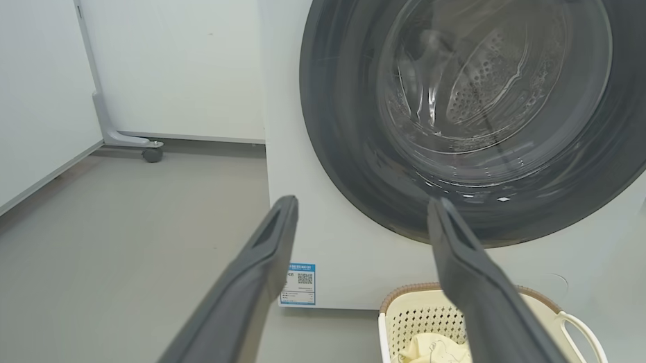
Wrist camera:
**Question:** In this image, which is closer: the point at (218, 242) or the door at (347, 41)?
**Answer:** The door at (347, 41).

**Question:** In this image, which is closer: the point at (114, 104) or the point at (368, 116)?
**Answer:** The point at (368, 116).

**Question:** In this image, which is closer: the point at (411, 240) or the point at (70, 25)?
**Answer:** The point at (411, 240).

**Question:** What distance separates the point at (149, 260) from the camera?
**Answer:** About 801 mm.

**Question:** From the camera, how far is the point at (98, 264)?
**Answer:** About 790 mm.

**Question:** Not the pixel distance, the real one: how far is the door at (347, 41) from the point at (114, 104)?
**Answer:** About 1061 mm.

